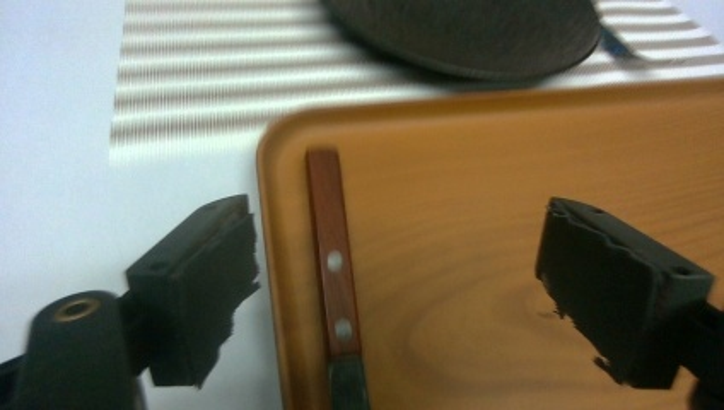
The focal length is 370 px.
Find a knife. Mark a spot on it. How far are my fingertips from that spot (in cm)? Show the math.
Where the fingertips would meet: pixel (393, 229), depth ≈ 11.4 cm
Knife: pixel (345, 366), depth ≈ 13.1 cm
Forward = object depth - fingertip depth = 13.1 - 11.4 = 1.7 cm
Right of the fingertips ≈ -1.5 cm
Down from the fingertips ≈ 5.0 cm
Total distance = √(forward² + right² + down²) = √(1.7² + (-1.5)² + 5.0²) = 5.5 cm
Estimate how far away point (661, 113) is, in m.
0.244
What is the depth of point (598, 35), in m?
0.249
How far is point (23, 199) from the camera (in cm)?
16.2
